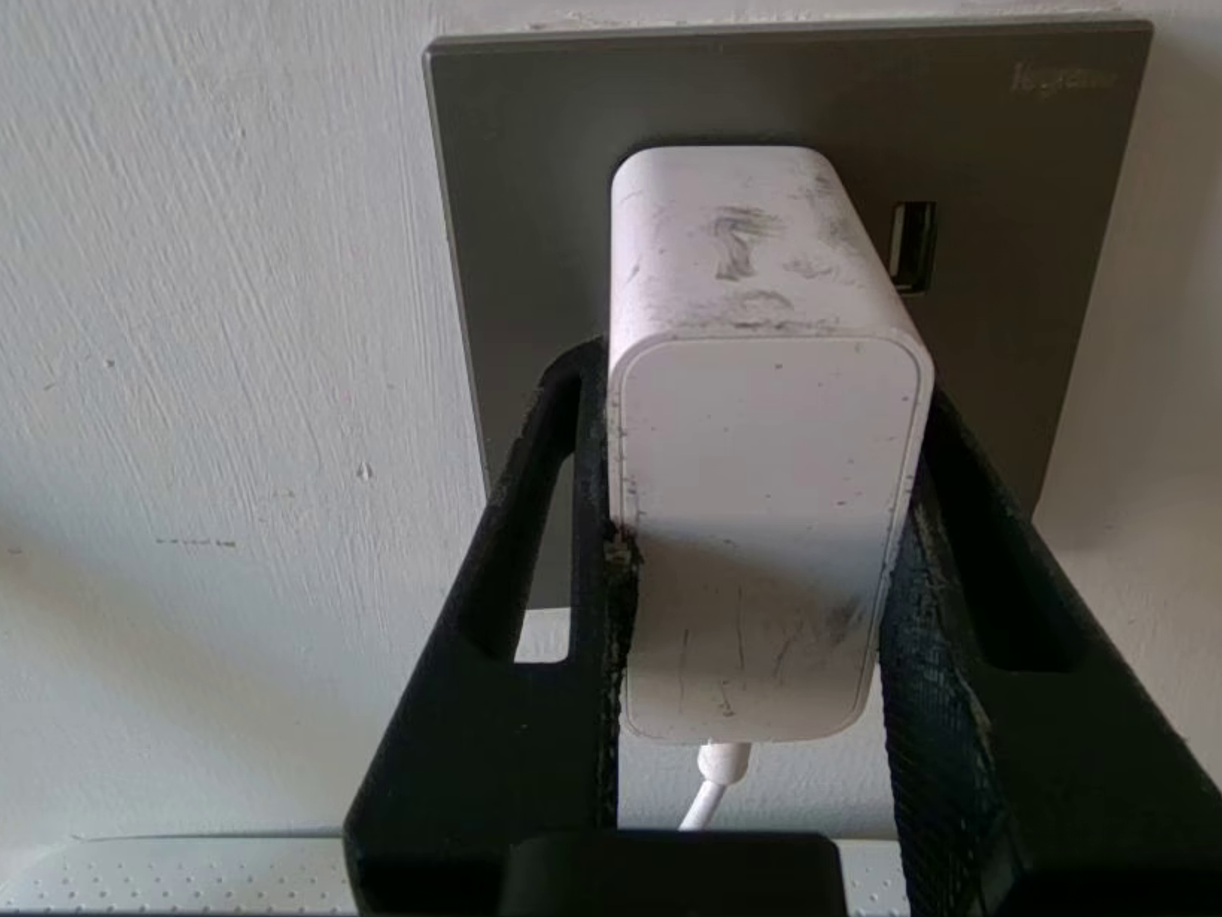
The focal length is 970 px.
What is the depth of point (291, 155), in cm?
12.5
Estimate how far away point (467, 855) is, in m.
0.065
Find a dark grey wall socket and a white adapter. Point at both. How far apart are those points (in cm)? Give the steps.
Dark grey wall socket: pixel (966, 117), depth ≈ 11.8 cm
White adapter: pixel (774, 375), depth ≈ 8.9 cm
Difference in the image plane ≈ 4.3 cm
Depth difference = 11.8 − 8.9 = 2.9 cm
Straight-line distance = √(difference in the image plane² + depth difference²) = √(4.3² + 2.9²) = 5.2 cm
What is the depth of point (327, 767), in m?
0.188
